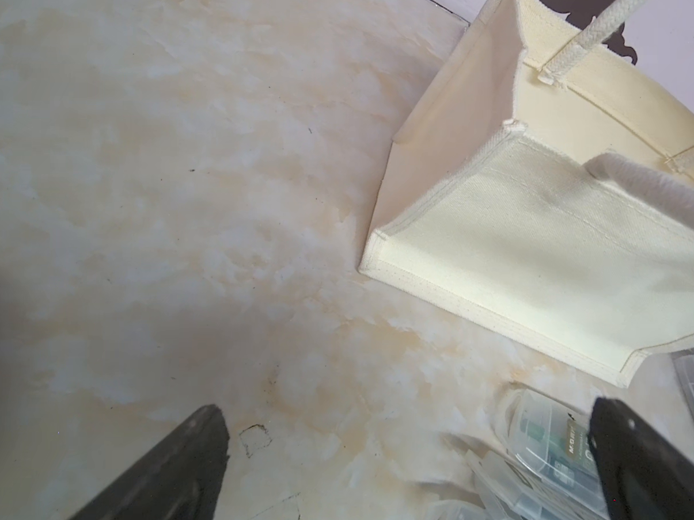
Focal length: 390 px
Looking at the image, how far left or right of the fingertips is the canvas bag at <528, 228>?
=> Right by 2.5 in.
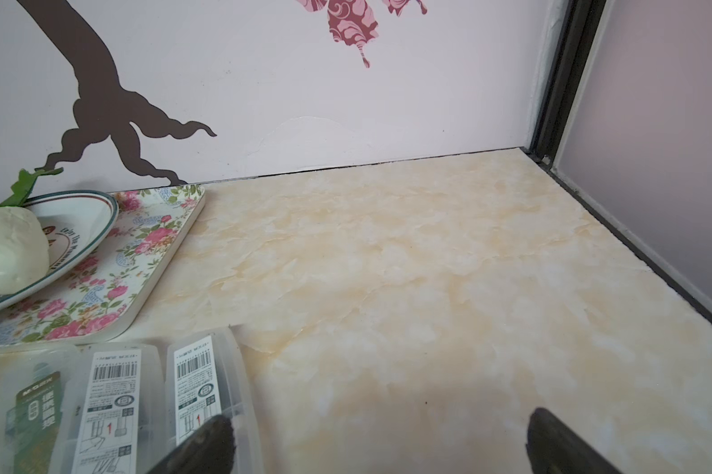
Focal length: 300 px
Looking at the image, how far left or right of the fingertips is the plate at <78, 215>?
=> Left by 13.4 in.
